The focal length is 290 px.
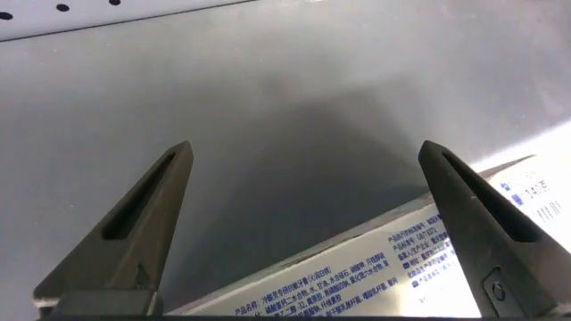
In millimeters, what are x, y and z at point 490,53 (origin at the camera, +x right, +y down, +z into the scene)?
(122, -68, 169)

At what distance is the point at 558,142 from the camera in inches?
6.34

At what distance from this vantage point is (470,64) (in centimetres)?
16.7

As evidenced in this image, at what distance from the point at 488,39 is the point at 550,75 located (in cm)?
4.1

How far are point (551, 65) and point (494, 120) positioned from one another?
0.06m

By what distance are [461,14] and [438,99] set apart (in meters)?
0.06

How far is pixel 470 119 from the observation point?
0.524 ft

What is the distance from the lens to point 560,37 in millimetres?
178

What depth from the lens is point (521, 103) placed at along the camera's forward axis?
6.40 inches

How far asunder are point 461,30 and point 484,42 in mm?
14

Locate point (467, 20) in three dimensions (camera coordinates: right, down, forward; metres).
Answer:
(0.113, -0.089, 0.175)

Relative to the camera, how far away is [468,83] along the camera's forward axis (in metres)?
0.16

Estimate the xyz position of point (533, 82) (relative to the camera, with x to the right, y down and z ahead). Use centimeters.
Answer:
(14.5, -4.9, 16.6)

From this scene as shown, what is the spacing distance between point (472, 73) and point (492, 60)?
1.6 centimetres

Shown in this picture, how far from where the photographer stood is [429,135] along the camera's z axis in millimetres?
161

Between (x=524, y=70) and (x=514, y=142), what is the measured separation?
0.05 meters

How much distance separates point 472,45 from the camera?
0.17m

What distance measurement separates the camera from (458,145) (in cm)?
15.7
